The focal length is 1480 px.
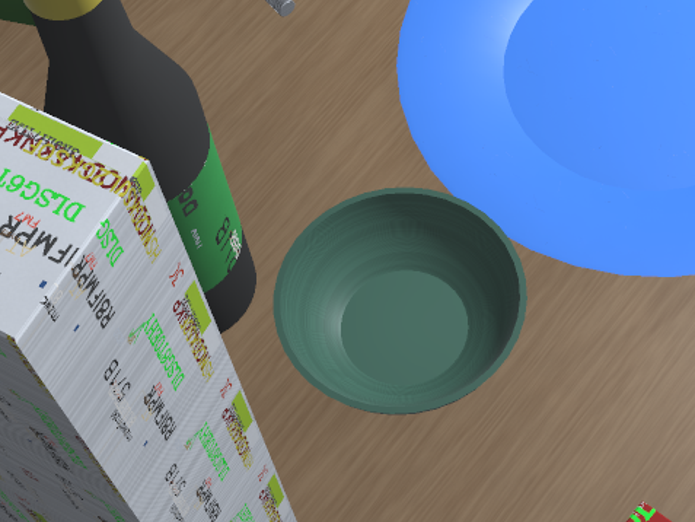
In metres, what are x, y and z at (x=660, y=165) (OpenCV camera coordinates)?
(0.145, -0.044, 0.683)

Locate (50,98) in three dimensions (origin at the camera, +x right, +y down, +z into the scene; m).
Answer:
(-0.107, -0.059, 0.539)

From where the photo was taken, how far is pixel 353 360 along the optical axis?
651 mm

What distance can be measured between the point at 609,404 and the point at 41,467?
274 millimetres

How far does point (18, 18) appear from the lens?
0.764 m

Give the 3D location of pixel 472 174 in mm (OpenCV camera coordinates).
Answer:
(58, -40, 680)

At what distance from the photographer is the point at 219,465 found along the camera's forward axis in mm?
481

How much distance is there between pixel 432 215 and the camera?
2.164ft

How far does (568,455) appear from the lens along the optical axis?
62.4 cm

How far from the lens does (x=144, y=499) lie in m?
0.437

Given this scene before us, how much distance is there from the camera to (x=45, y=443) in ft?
1.364

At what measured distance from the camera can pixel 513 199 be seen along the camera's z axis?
2.206ft

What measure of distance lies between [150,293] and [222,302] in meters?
0.265

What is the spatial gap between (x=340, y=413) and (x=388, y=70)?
0.182m

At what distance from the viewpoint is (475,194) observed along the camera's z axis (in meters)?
0.673
